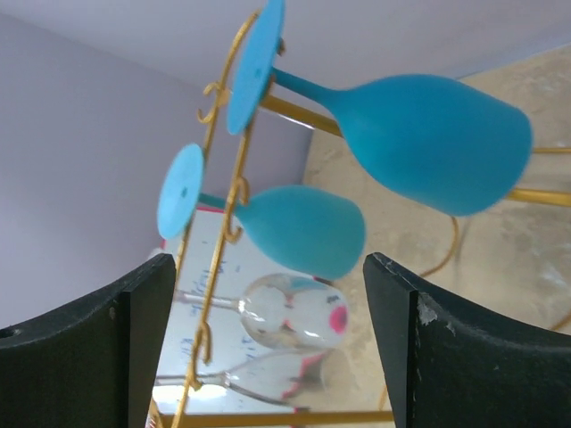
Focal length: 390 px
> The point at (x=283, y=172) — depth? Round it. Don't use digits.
thirty-five inches
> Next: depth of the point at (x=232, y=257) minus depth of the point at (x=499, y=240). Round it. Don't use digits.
eleven inches
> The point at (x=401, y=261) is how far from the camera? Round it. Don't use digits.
twenty-one inches
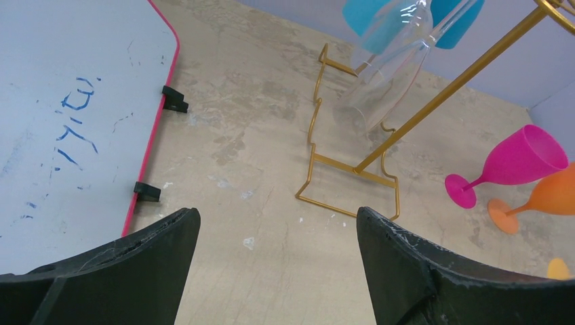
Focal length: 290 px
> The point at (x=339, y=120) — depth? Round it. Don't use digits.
twenty-two inches
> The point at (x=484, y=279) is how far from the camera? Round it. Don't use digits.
two inches
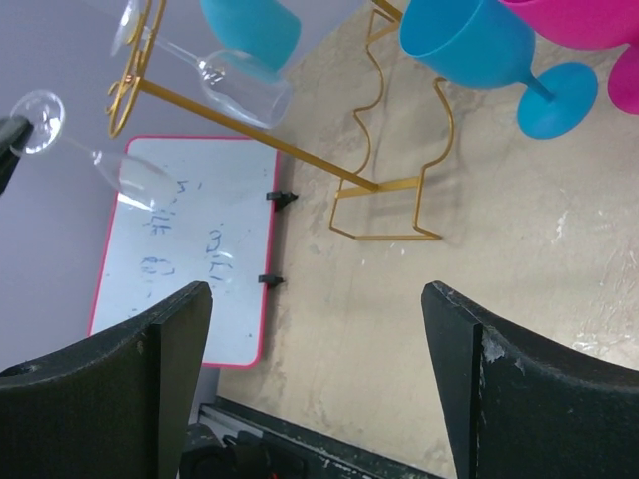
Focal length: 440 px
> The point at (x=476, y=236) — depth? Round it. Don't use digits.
seventeen inches
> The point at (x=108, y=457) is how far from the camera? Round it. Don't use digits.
three inches
